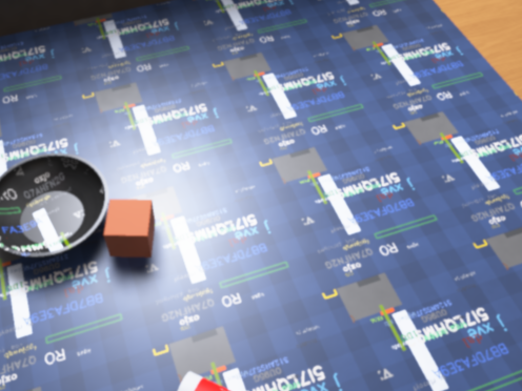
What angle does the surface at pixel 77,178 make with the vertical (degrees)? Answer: Approximately 48 deg.
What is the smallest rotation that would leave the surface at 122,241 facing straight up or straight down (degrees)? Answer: Approximately 89 deg.
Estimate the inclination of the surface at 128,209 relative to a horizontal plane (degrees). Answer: Approximately 0 deg.
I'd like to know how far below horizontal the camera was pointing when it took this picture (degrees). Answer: Approximately 55 deg.
